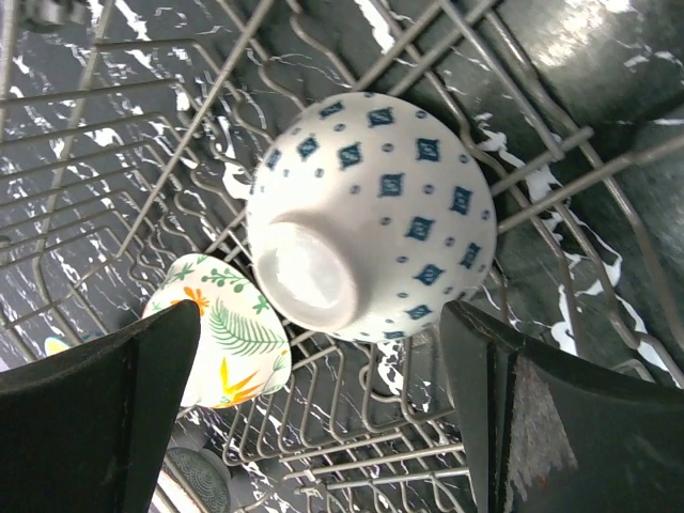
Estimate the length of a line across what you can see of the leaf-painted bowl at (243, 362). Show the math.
Physical span ≈ 10.8 cm
Edges: (184, 256), (247, 399)
Apparent span = √((247 - 184)² + (399 - 256)²) = 156 px
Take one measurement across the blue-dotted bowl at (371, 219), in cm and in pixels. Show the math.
Physical span ≈ 9.9 cm
Edges: (265, 294), (463, 145)
Apparent span = √((463 - 265)² + (294 - 145)²) = 248 px
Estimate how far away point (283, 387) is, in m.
0.327
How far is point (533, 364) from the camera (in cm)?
8.6
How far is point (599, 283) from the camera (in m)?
0.168
